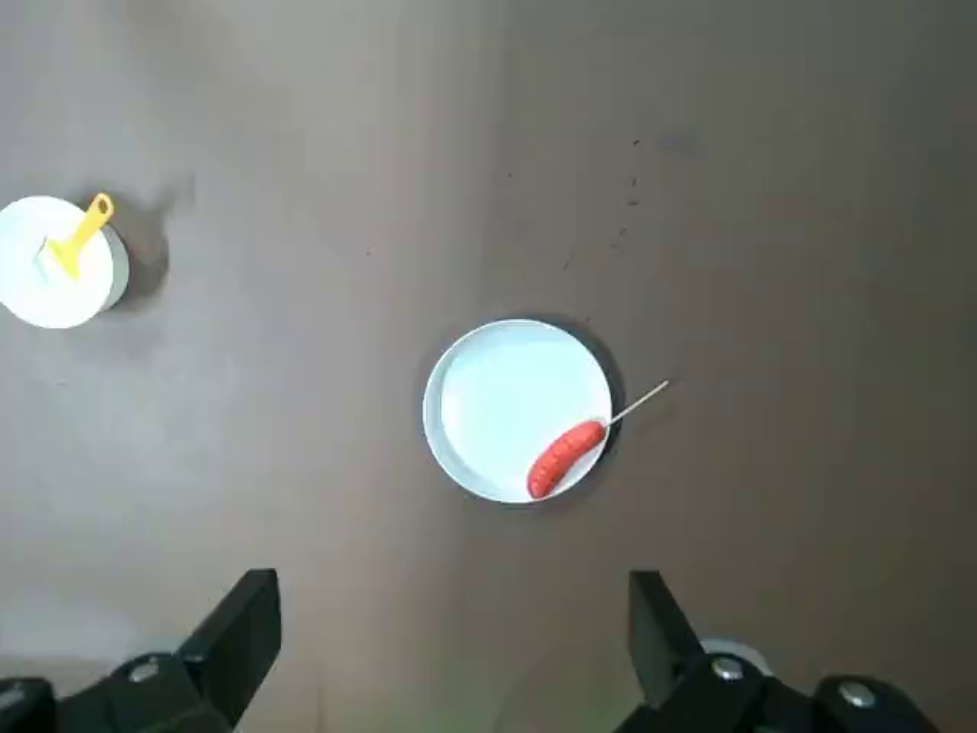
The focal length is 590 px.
The plate located at (516, 381) — how far ahead of the fingertips along the approach axis?
A) 56.8 in
B) 31.1 in
C) 103.8 in
D) 17.0 in
Answer: D
The sausage: how far in front of the fingers, along the direction the hand points?
A) 16.1 in
B) 25.7 in
Answer: A
The sausage sideways from the fingers: how far?
A) left by 3.7 in
B) right by 3.7 in
Answer: B
